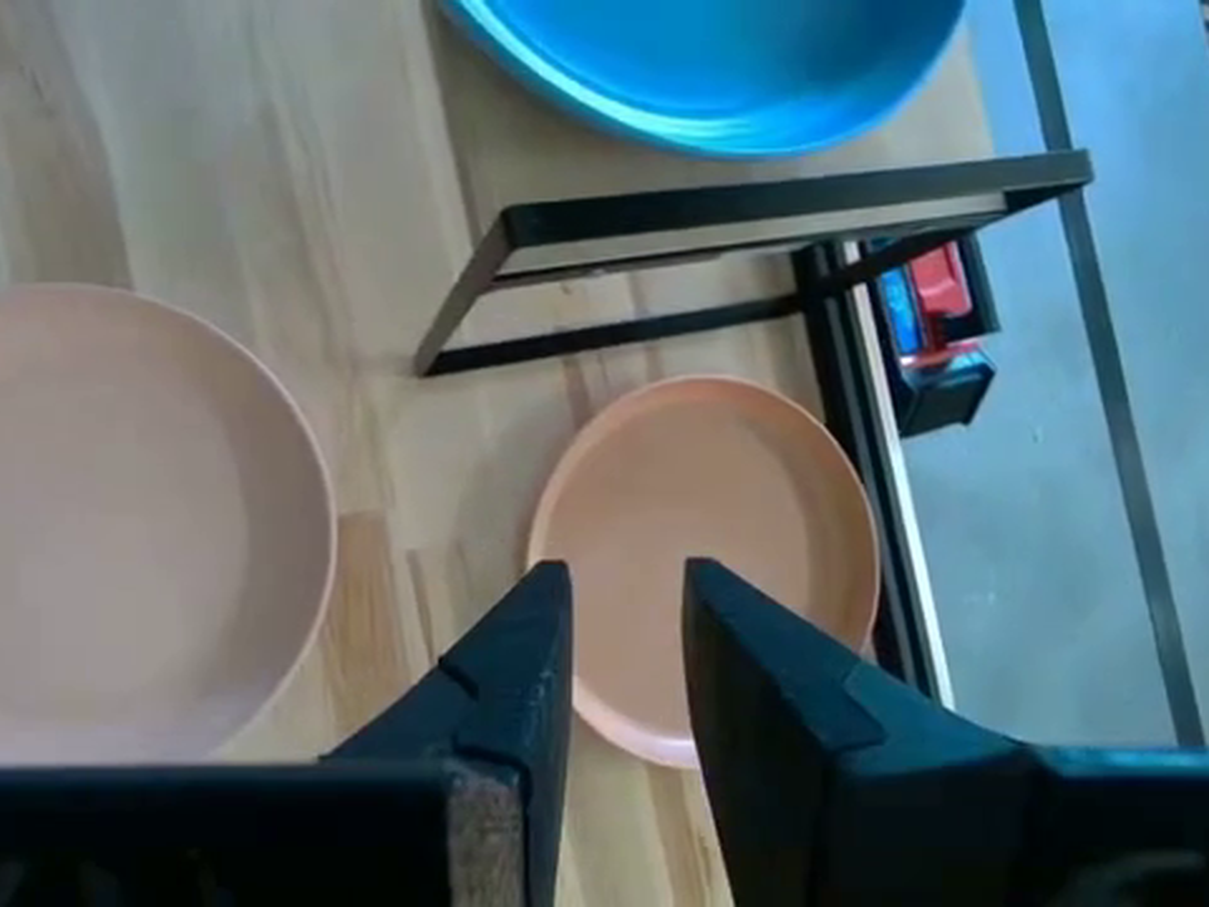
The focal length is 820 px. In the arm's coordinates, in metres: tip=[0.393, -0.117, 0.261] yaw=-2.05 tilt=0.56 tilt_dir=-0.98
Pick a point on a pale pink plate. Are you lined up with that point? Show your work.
Pale pink plate: at (39, 540)
Spot straight below the gripper: (405, 567)
Offset right in the picture ≈ -0.146 m
Offset up in the picture ≈ 0.011 m
Picture right, in the arm's axes = (cos(yaw), sin(yaw)) = (cos(-2.05), sin(-2.05)) = (-0.461, -0.887)
Picture up, in the arm's axes = (-sin(yaw), cos(yaw)) = (0.887, -0.461)
Move = offset right × picture right + offset up × picture up = -0.146 × (-0.461, -0.887) + 0.011 × (0.887, -0.461) = (0.077, 0.124) m
New position = tip + move = (0.393, -0.117) + (0.077, 0.124) = (0.470, 0.007) m
Distance to move = √(0.077² + 0.124²) = 0.146 m
Lined up (within 0.02 m)? 0.146 ≥ 0.02, so no
